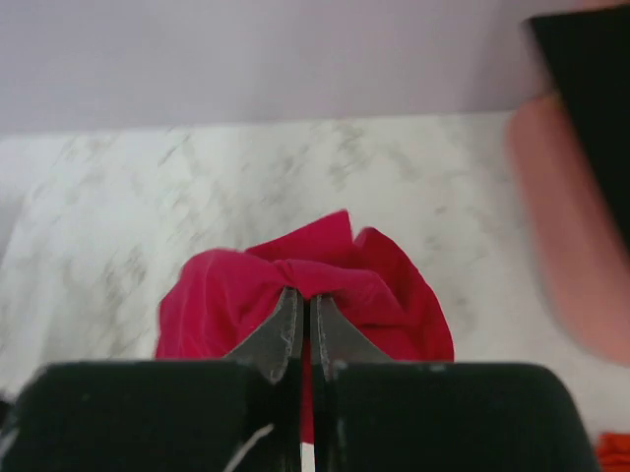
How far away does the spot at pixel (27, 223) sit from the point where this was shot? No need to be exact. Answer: 599mm.
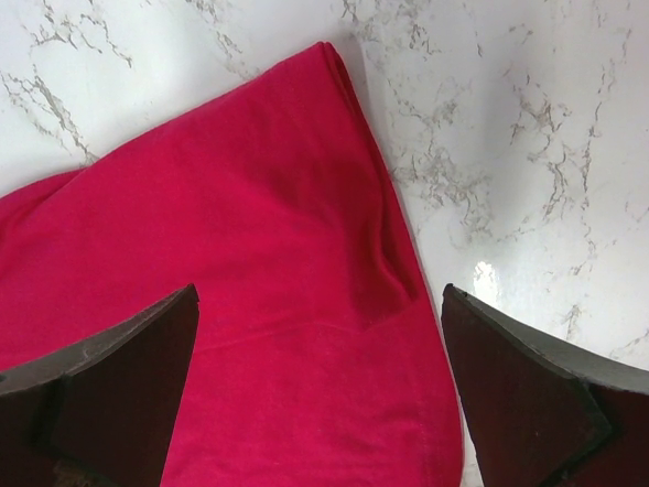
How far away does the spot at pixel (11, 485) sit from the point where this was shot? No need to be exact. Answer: 64mm.
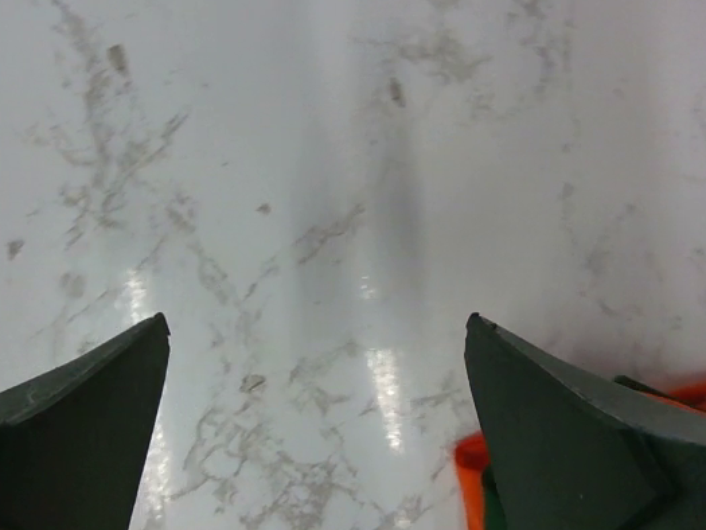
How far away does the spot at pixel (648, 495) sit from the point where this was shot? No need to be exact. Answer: 69mm.
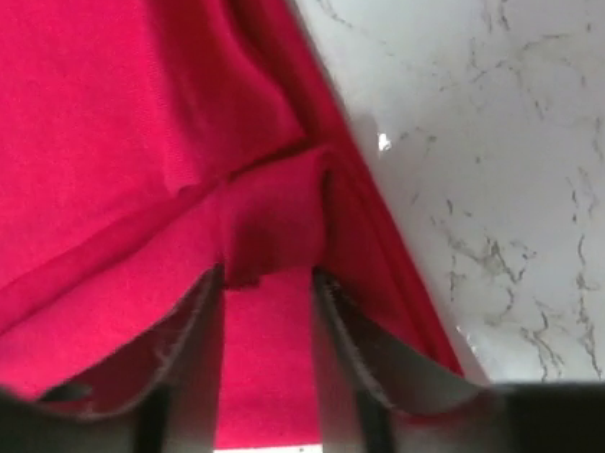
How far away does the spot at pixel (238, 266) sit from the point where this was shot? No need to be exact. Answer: 143mm.
